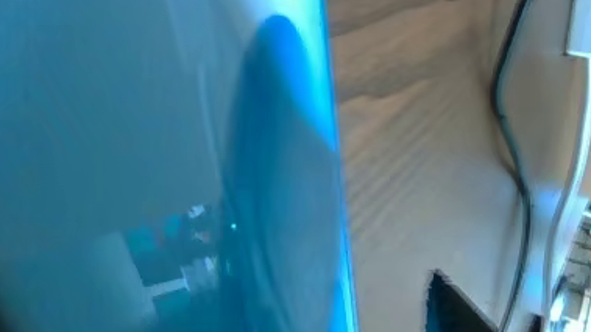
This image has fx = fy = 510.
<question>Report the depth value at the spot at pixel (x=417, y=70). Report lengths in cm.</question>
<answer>About 13.8 cm from the camera.</answer>
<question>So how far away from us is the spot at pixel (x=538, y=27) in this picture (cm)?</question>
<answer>24.1 cm.</answer>
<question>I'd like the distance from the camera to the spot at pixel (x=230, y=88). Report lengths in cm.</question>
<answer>8.7 cm or so.</answer>
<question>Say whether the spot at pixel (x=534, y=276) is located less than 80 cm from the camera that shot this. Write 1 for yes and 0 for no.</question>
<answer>1</answer>
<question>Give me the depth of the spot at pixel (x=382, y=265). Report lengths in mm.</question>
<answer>I'd estimate 153 mm.</answer>
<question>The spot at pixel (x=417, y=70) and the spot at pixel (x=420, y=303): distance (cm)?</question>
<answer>Roughly 9.6 cm.</answer>
